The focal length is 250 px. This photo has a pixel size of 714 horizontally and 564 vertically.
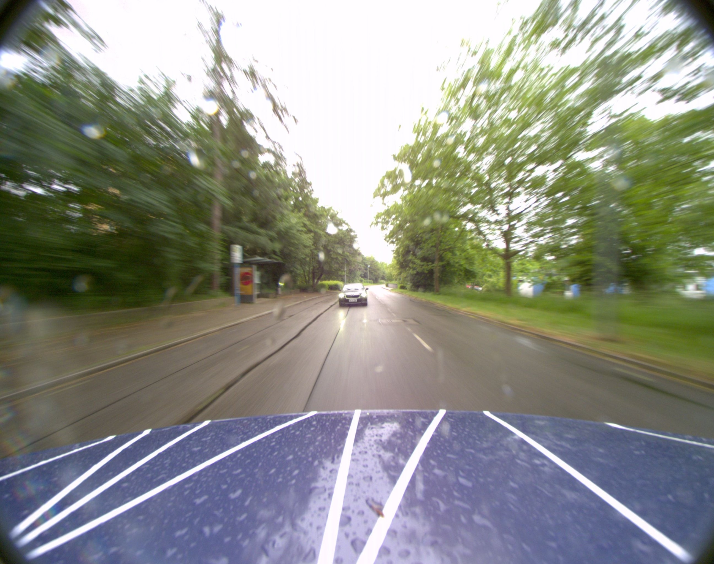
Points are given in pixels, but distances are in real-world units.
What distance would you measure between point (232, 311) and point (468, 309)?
476 inches

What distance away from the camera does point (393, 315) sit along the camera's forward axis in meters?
12.1

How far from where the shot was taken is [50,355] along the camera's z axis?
5197mm

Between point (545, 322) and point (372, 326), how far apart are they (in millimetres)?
5884

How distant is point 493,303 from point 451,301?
333 centimetres

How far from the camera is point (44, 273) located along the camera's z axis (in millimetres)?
6068

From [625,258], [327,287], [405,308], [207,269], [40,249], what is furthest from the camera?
[327,287]

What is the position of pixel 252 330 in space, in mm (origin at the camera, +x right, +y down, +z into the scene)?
(-3695, 1602, 8744)

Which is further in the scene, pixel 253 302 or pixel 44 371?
pixel 253 302

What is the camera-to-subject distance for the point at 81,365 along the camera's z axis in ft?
15.6

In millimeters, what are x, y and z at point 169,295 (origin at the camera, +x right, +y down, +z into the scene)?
(-7472, 431, 9908)

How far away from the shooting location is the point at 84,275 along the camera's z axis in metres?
6.89

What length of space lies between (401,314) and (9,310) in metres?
12.2

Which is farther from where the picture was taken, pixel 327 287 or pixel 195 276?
pixel 327 287

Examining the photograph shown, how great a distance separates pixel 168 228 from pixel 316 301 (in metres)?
14.0

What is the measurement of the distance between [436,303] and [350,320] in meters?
8.60

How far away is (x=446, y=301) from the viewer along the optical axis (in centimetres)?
1724

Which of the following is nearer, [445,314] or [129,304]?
[129,304]

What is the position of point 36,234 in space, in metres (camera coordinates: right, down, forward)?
(-7.26, -1.13, 5.65)

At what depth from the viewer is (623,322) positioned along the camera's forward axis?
7600 millimetres

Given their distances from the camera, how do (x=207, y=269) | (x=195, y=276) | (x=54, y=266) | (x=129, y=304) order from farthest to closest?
(x=195, y=276) > (x=207, y=269) > (x=129, y=304) > (x=54, y=266)

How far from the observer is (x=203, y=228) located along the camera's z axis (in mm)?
10399

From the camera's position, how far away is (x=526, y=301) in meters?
12.5
